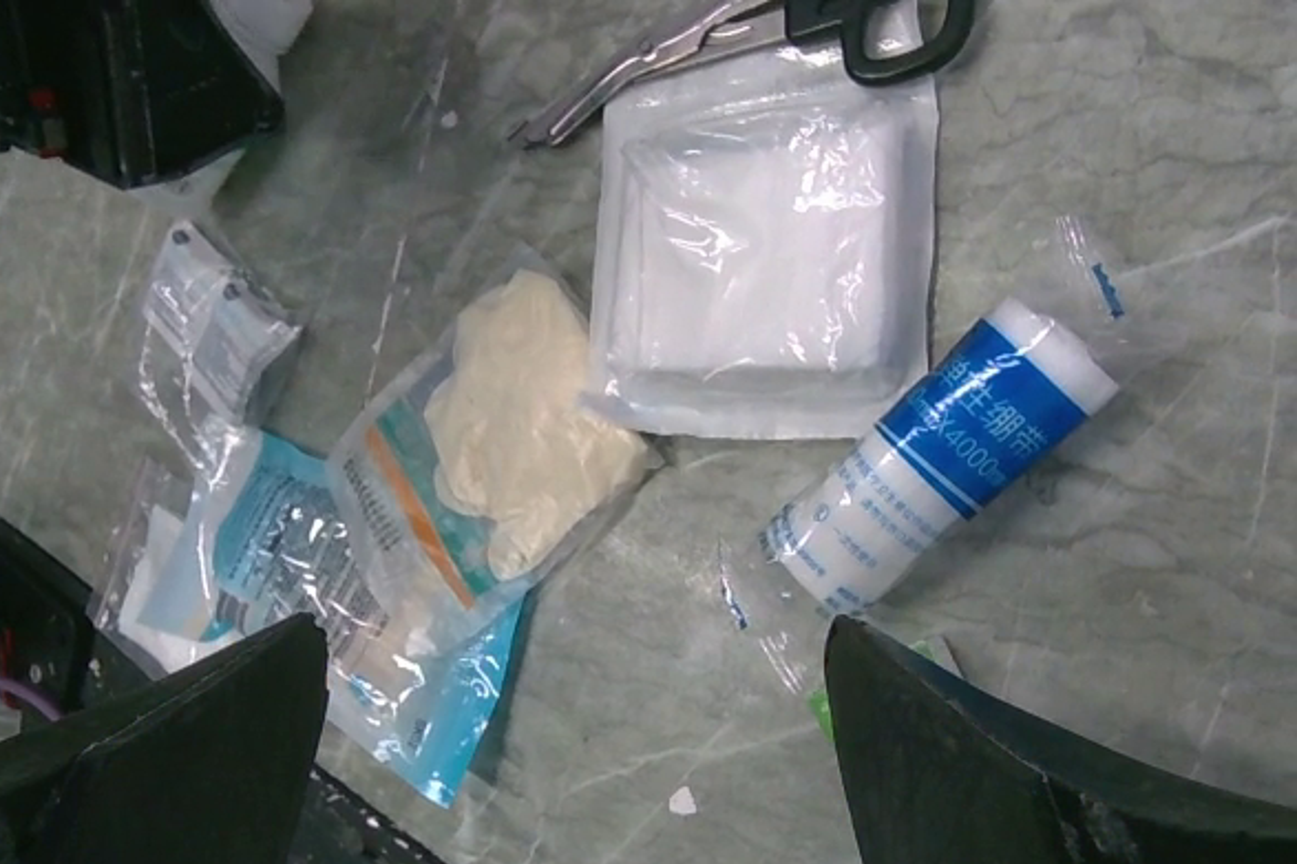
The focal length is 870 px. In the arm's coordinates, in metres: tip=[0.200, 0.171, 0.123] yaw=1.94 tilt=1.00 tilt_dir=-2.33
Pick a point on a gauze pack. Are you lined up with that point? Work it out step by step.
Gauze pack: pixel (767, 244)
Going straight down, the gripper lands at: (803, 589)
Gap right in the picture ≈ -0.004 m
Gap up in the picture ≈ 0.089 m
Picture right, in the arm's axes = (cos(yaw), sin(yaw)) = (cos(1.94), sin(1.94)) = (-0.361, 0.933)
Picture up, in the arm's axes = (-sin(yaw), cos(yaw)) = (-0.933, -0.361)
Move = gap right × picture right + gap up × picture up = -0.004 × (-0.361, 0.933) + 0.089 × (-0.933, -0.361) = (-0.082, -0.036) m
New position = tip + move = (0.200, 0.171) + (-0.082, -0.036) = (0.118, 0.135) m
Distance to move = √((-0.082)² + (-0.036)²) = 0.090 m
Lined up (within 0.02 m)? 0.090 ≥ 0.02, so no
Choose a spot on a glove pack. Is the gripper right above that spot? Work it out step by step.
Glove pack: pixel (513, 432)
Going straight down, the gripper lands at: (803, 589)
Gap right in the picture ≈ -0.097 m
Gap up in the picture ≈ 0.047 m
Picture right, in the arm's axes = (cos(yaw), sin(yaw)) = (cos(1.94), sin(1.94)) = (-0.361, 0.933)
Picture up, in the arm's axes = (-sin(yaw), cos(yaw)) = (-0.933, -0.361)
Move = gap right × picture right + gap up × picture up = -0.097 × (-0.361, 0.933) + 0.047 × (-0.933, -0.361) = (-0.009, -0.107) m
New position = tip + move = (0.200, 0.171) + (-0.009, -0.107) = (0.191, 0.064) m
Distance to move = √((-0.009)² + (-0.107)²) = 0.107 m
Lined up (within 0.02 m)? 0.107 ≥ 0.02, so no
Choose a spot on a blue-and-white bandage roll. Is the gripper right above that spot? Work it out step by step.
Blue-and-white bandage roll: pixel (944, 454)
Going straight down, the gripper lands at: (803, 589)
Gap right in the picture ≈ 0.041 m
Gap up in the picture ≈ 0.034 m
Picture right, in the arm's axes = (cos(yaw), sin(yaw)) = (cos(1.94), sin(1.94)) = (-0.361, 0.933)
Picture up, in the arm's axes = (-sin(yaw), cos(yaw)) = (-0.933, -0.361)
Move = gap right × picture right + gap up × picture up = 0.041 × (-0.361, 0.933) + 0.034 × (-0.933, -0.361) = (-0.047, 0.026) m
New position = tip + move = (0.200, 0.171) + (-0.047, 0.026) = (0.153, 0.197) m
Distance to move = √((-0.047)² + 0.026²) = 0.054 m
Lined up (within 0.02 m)? 0.054 ≥ 0.02, so no
